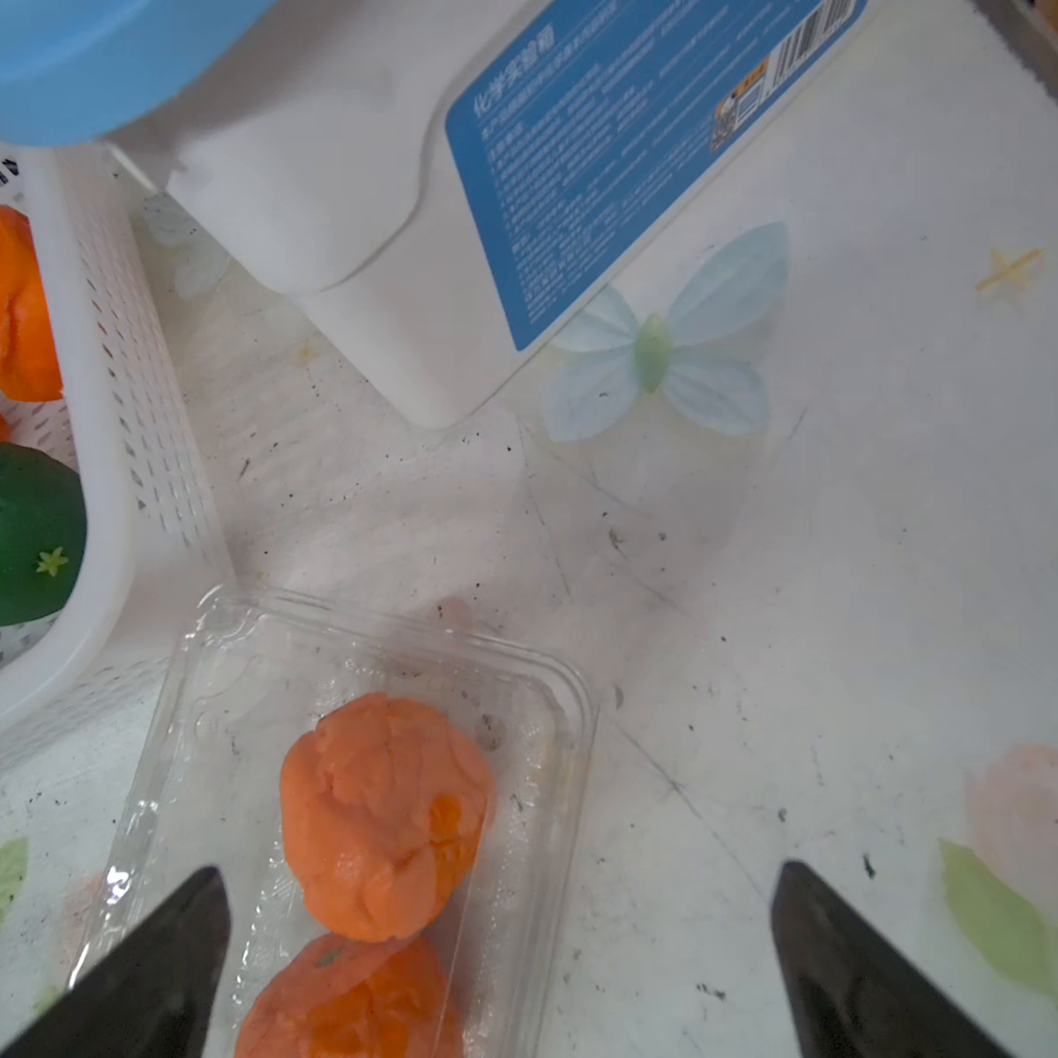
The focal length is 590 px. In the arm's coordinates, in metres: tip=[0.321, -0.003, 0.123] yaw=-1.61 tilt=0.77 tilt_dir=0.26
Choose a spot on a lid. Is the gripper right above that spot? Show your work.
Lid: pixel (55, 71)
Going straight down, the gripper lands at: (593, 802)
Offset right in the image ≈ -0.048 m
Offset up in the image ≈ 0.104 m
Image right, in the arm's axes = (cos(yaw), sin(yaw)) = (cos(-1.61), sin(-1.61)) = (-0.039, -0.999)
Image up, in the arm's axes = (-sin(yaw), cos(yaw)) = (0.999, -0.039)
Move = offset right × image right + offset up × image up = -0.048 × (-0.039, -0.999) + 0.104 × (0.999, -0.039) = (0.106, 0.044) m
New position = tip + move = (0.321, -0.003) + (0.106, 0.044) = (0.427, 0.041) m
Distance to move = √(0.106² + 0.044²) = 0.115 m
Lined up (within 0.02 m)? 0.115 ≥ 0.02, so no
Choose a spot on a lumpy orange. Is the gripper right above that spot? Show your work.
Lumpy orange: pixel (383, 777)
Going straight down, the gripper lands at: (593, 802)
Offset right in the image ≈ -0.049 m
Offset up in the image ≈ 0.011 m
Image right, in the arm's axes = (cos(yaw), sin(yaw)) = (cos(-1.61), sin(-1.61)) = (-0.039, -0.999)
Image up, in the arm's axes = (-sin(yaw), cos(yaw)) = (0.999, -0.039)
Move = offset right × image right + offset up × image up = -0.049 × (-0.039, -0.999) + 0.011 × (0.999, -0.039) = (0.013, 0.049) m
New position = tip + move = (0.321, -0.003) + (0.013, 0.049) = (0.334, 0.046) m
Distance to move = √(0.013² + 0.049²) = 0.051 m
Lined up (within 0.02 m)? 0.051 ≥ 0.02, so no
